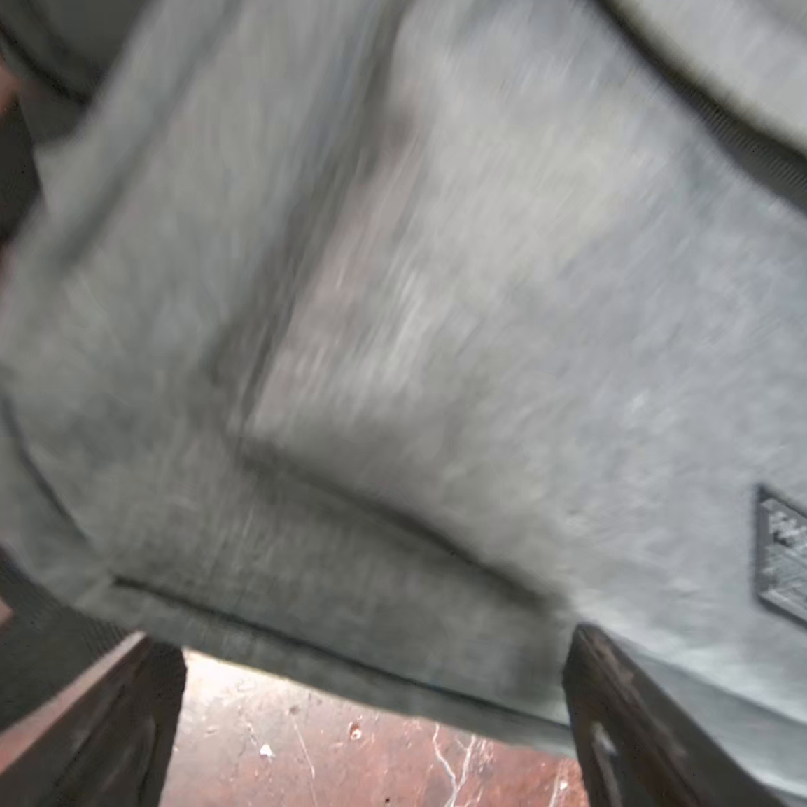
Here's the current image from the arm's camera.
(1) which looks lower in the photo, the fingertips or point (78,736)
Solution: point (78,736)
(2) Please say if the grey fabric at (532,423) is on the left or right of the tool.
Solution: right
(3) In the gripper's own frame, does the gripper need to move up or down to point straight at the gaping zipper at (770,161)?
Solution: up
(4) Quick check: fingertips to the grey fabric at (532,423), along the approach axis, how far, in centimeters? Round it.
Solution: 3 centimeters
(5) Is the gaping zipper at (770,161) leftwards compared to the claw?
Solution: no
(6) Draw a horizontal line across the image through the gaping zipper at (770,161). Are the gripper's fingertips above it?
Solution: no
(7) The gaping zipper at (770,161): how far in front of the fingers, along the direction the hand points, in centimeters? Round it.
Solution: 8 centimeters
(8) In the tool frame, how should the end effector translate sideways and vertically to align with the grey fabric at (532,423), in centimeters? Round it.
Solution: 4 centimeters right; 3 centimeters up
